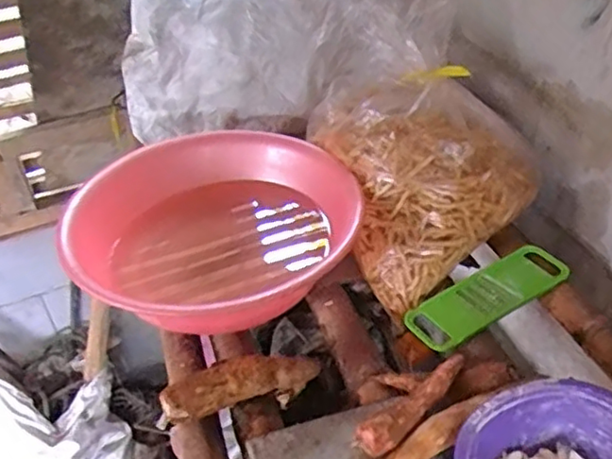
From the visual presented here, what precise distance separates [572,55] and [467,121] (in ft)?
0.62

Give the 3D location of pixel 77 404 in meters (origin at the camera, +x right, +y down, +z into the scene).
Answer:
(-0.573, 0.440, 1.622)

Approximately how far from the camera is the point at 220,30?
44.66 inches

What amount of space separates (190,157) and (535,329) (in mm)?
732

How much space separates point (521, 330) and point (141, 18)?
93.3 centimetres

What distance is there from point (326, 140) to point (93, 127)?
755mm

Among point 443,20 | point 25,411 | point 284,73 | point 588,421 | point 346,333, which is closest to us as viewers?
point 588,421

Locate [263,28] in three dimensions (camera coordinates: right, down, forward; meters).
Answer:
(-0.076, -0.357, 1.148)

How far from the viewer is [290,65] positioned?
113.2 centimetres

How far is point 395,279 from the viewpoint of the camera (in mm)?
910

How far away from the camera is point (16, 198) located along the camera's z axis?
1.57m

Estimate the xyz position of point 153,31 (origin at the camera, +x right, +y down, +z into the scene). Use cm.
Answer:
(-28.0, -36.4, 118.6)

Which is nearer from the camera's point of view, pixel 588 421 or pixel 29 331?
pixel 588 421

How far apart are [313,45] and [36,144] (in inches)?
30.28

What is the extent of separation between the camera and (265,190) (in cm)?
105.2

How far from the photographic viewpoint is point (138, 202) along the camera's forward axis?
101.5 centimetres

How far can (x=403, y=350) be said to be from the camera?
1232 millimetres

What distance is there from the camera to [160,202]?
1025 millimetres

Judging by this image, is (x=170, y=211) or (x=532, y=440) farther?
(x=170, y=211)

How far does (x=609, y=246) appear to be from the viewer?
3.157ft

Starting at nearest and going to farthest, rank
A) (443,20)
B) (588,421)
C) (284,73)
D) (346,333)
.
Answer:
(588,421) < (346,333) < (443,20) < (284,73)

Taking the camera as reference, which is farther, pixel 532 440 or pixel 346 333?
pixel 346 333

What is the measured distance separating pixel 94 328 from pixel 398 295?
108.1 centimetres
